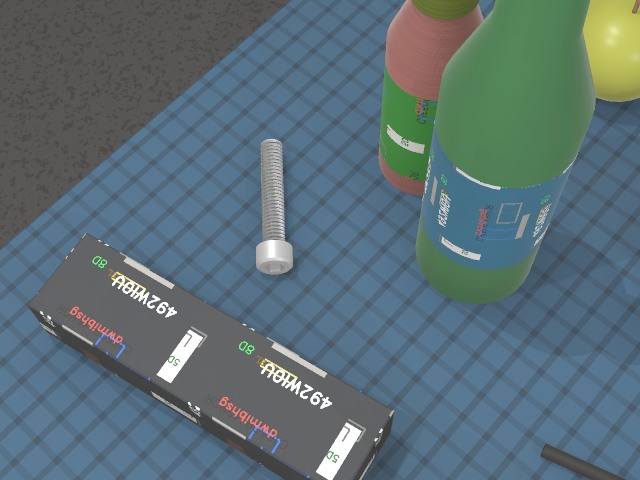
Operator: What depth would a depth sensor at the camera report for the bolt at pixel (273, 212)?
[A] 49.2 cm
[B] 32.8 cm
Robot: A
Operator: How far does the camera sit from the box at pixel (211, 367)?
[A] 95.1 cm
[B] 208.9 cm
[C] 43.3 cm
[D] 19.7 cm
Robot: C
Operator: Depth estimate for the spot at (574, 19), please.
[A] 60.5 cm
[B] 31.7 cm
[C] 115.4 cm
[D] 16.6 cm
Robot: B
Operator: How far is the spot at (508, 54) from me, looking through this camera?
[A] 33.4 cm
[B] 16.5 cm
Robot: A
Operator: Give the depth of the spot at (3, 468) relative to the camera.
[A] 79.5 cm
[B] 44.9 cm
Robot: B
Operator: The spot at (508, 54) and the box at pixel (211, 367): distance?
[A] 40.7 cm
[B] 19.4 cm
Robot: B
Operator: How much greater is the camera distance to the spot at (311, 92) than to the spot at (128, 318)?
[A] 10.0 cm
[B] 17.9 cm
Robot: A
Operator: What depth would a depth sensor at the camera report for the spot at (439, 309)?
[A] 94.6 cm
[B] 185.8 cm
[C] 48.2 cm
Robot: C
